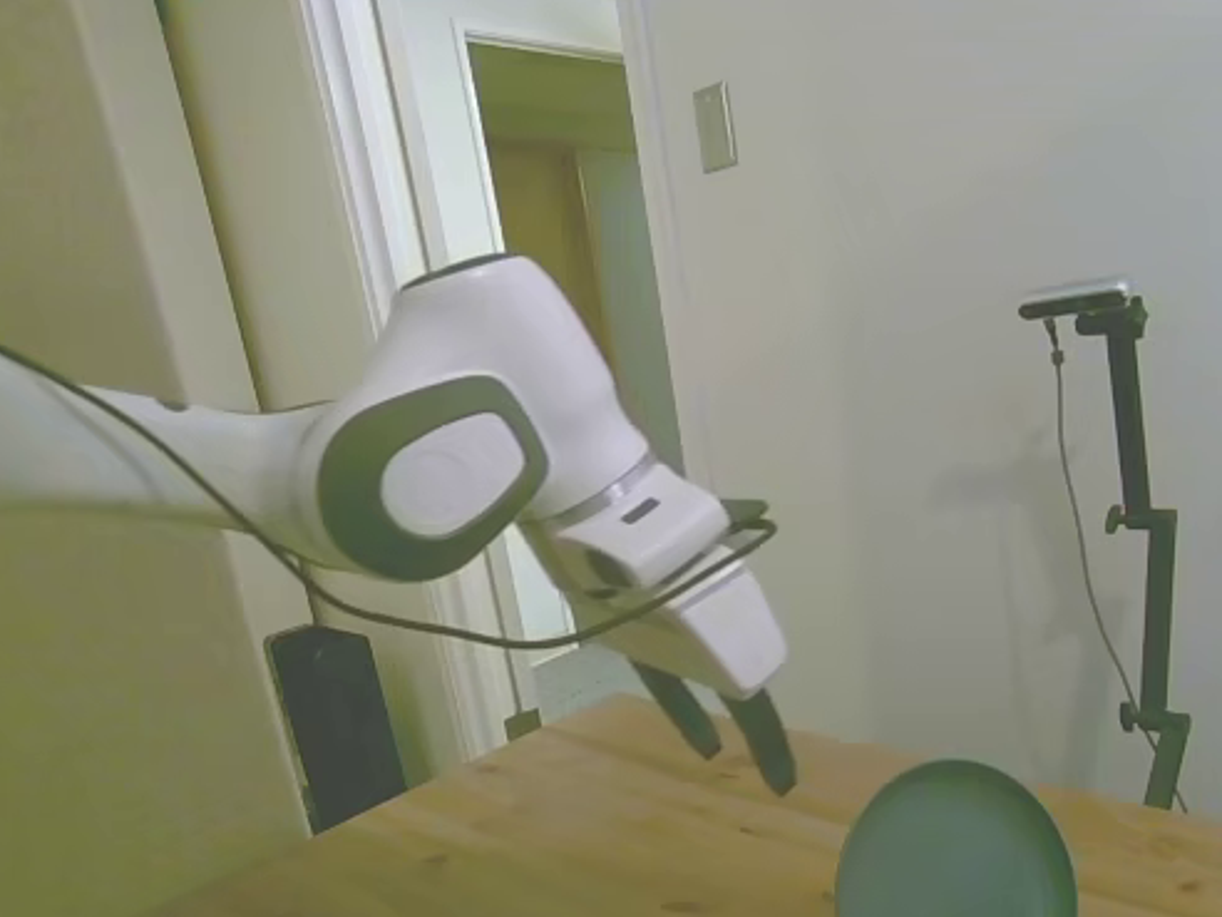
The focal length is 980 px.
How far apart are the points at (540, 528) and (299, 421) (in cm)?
13.9
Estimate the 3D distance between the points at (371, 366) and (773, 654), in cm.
24.7
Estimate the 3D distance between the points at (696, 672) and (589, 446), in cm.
13.9
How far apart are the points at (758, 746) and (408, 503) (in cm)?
24.9
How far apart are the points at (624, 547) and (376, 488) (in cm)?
12.2
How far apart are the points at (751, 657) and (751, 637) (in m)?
0.011
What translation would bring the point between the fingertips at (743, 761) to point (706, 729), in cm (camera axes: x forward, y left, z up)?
2.8, 2.6, 1.7
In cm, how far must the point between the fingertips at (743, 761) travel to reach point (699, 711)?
4.9
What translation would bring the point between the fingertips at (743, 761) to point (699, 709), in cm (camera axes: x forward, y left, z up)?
2.3, 3.1, 3.1
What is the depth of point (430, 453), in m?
0.450
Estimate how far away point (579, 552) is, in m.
0.523
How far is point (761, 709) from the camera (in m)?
0.577
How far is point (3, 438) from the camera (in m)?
0.413
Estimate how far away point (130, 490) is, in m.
0.480
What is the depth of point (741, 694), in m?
0.563
